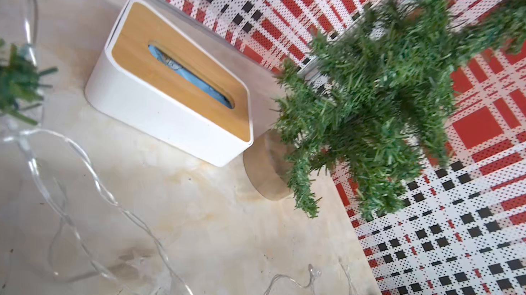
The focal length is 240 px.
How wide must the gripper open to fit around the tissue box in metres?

0.179 meters.

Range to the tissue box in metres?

0.235 meters.

